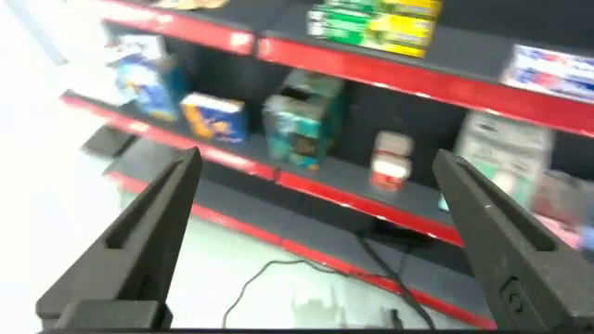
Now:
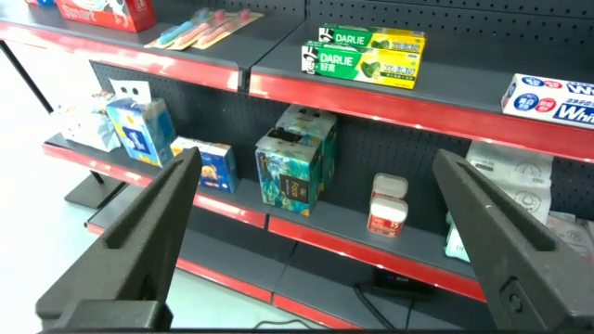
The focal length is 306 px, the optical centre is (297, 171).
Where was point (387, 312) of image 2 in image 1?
[385, 255]
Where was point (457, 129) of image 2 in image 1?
[460, 99]
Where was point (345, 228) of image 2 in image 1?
[350, 183]
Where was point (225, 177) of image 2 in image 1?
[238, 132]
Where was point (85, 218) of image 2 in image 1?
[102, 168]
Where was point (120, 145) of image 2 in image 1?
[131, 100]
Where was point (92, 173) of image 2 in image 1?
[107, 123]
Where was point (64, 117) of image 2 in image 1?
[76, 69]
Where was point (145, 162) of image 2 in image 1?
[158, 117]
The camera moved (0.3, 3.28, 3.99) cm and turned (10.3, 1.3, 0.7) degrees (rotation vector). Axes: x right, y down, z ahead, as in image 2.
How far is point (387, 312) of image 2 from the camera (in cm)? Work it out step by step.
In image 1: (385, 255)
Lens distortion: small
Without the rotation = (385, 255) rotated by (-10.3, -1.3, -0.7) degrees = (385, 316)
Parallax in y = 316 − 312 = 4 px, too small to triangulate
Depth by eye ≈ 94.0 cm
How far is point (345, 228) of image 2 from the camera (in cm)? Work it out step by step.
In image 1: (350, 183)
Lens distortion: small
Without the rotation = (350, 183) rotated by (-10.3, -1.3, -0.7) degrees = (344, 238)
Parallax in y = 238 − 228 = 10 px
Pixels from centre = 238 − 171 = 67 px
Depth = (focal length × move down − pixels from centre × move ahead) ÷ parallax = (306 × 3.28 − 67 × 3.99) ÷ 10 = (1003.68 − 267.33) ÷ 10 = 736.35 ÷ 10 = 73.6 cm
